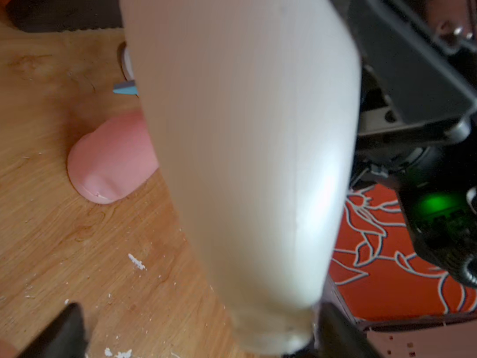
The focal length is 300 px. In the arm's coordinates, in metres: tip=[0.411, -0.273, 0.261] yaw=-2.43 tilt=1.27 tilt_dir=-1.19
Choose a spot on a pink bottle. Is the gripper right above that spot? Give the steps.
Pink bottle: pixel (113, 160)
Spot straight below the gripper: (202, 317)
Error right in the image ≈ 0.041 m, after correcting for the viewing angle (in raw pixels, the point is left of the landing spot)
Error up in the image ≈ 0.163 m
Image right, in the arm's axes = (cos(yaw), sin(yaw)) = (cos(-2.43), sin(-2.43)) = (-0.757, -0.653)
Image up, in the arm's axes = (-sin(yaw), cos(yaw)) = (0.653, -0.757)
Move = error right × image right + error up × image up = 0.041 × (-0.757, -0.653) + 0.163 × (0.653, -0.757) = (0.075, -0.150) m
Goal = tip + move = (0.411, -0.273) + (0.075, -0.150) = (0.486, -0.423) m
Length of the move = √(0.075² + (-0.150)²) = 0.168 m
Lined up (within 0.02 m)? 0.168 ≥ 0.02, so no
